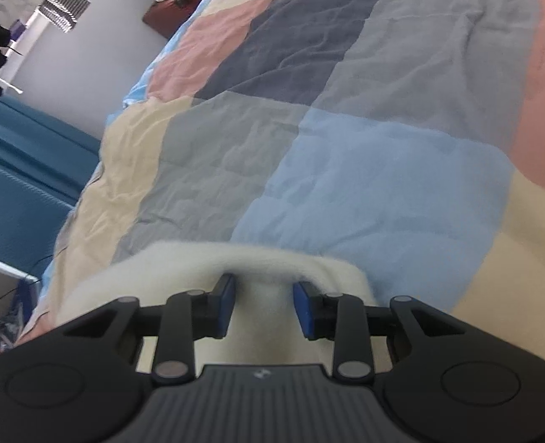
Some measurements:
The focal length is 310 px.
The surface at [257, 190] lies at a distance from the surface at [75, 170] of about 1.849 metres.
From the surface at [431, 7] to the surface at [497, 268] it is 0.212 metres.
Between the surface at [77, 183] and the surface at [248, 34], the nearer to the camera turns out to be the surface at [248, 34].
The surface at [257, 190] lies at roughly 0.239 metres from the camera.
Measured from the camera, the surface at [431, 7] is 0.191 metres away.
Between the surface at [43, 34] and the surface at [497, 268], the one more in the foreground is the surface at [497, 268].
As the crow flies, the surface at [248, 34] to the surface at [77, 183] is 1.749 metres.
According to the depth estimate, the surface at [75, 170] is 1.623 metres from the camera.
